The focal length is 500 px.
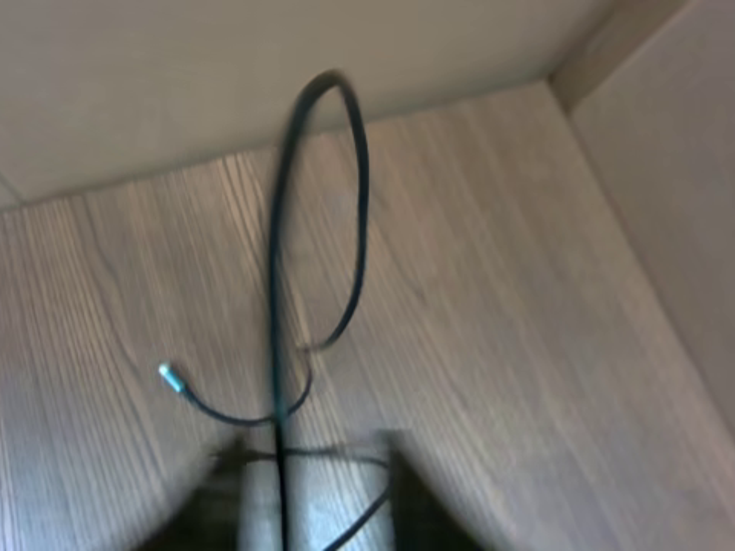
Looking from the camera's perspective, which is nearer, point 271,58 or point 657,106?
point 271,58

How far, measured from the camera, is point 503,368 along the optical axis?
51.6cm

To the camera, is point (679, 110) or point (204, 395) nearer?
point (204, 395)

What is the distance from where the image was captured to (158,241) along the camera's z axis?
475 millimetres

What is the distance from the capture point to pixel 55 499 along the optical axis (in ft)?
1.292

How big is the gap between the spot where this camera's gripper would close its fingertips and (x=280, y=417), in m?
0.379

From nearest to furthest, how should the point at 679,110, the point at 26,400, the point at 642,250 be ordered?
1. the point at 26,400
2. the point at 679,110
3. the point at 642,250

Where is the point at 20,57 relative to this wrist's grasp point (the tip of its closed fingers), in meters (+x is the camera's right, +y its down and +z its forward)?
(-0.221, -0.180, 0.214)

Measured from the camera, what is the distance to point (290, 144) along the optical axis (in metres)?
0.533

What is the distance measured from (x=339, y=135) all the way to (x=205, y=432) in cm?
33.9

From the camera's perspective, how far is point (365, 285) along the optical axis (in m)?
0.509

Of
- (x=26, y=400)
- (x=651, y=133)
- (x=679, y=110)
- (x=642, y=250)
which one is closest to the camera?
(x=26, y=400)

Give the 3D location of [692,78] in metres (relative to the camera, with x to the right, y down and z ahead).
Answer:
(0.297, -0.181, 0.483)

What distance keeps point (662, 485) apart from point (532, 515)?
14.3 cm

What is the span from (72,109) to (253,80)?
152 millimetres

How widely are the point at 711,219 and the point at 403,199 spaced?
293mm

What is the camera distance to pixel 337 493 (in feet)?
1.463

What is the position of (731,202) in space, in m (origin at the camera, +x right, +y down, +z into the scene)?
(0.329, -0.066, 0.481)

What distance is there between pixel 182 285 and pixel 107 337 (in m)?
0.083

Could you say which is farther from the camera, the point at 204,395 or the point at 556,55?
the point at 556,55

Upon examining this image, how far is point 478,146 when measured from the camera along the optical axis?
58.9 cm

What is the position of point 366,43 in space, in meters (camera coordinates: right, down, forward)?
(-0.002, -0.211, 0.452)

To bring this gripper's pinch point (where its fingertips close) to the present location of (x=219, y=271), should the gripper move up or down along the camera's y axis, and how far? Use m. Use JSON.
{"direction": "up", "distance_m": 0.038}

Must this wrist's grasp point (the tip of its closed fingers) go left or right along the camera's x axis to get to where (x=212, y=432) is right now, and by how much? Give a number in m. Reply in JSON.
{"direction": "left", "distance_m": 0.131}

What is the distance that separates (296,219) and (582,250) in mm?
321

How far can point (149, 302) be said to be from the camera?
45.7cm

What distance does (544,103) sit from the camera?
0.628m
